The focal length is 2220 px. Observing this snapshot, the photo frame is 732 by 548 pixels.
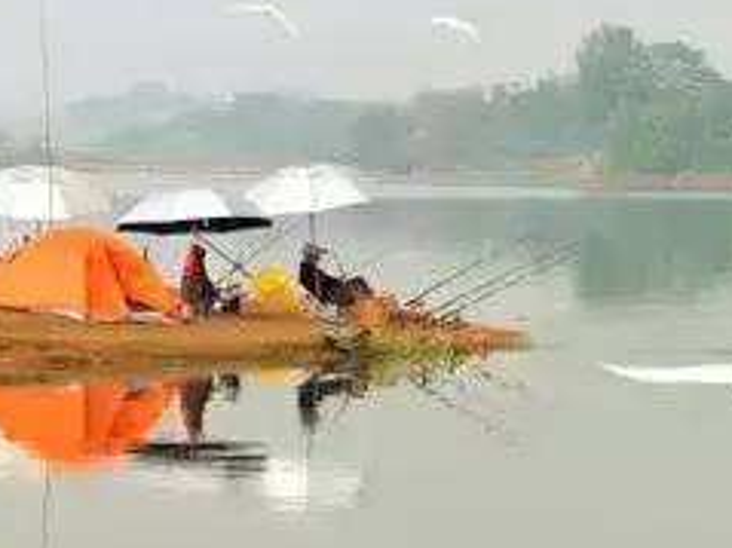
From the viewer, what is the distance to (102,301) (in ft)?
134

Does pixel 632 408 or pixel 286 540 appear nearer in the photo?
pixel 286 540

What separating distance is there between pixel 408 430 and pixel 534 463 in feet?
12.1

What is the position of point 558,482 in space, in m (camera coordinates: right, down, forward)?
(2.50, 2.71, 29.42)

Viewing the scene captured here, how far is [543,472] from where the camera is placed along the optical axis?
30.2m

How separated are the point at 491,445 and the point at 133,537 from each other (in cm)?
986

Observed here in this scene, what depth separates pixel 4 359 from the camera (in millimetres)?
36792

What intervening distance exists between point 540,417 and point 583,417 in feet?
2.34

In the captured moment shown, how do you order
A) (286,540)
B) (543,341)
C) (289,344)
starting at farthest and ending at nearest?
(543,341), (289,344), (286,540)

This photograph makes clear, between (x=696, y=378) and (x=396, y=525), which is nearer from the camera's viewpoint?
(x=696, y=378)

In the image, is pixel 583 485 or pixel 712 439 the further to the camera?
pixel 712 439

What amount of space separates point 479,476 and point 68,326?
11838 mm

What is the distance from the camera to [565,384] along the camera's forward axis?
41497 mm

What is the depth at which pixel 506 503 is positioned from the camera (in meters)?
27.6

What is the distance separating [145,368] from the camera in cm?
3799

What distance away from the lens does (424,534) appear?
82.3 feet

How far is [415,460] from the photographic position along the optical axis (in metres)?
30.8

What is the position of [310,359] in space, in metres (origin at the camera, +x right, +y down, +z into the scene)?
(-1.02, 1.59, 41.15)

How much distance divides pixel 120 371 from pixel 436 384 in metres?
6.31

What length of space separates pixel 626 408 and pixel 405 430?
17.7 ft

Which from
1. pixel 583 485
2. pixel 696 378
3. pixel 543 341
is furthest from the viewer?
pixel 543 341

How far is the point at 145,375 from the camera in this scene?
3753 cm

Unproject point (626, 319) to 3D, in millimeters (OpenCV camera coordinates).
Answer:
(6968, 1222, 60707)
